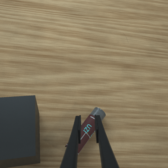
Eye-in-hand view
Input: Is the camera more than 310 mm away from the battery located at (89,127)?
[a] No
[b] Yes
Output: a
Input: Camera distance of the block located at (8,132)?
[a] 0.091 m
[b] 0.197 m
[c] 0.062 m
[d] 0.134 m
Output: d
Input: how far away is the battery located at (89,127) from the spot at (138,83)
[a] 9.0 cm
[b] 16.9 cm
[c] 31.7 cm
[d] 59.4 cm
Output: a
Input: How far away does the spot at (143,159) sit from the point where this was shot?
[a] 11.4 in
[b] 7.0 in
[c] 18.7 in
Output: b
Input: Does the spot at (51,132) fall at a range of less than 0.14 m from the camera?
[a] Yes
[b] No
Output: b
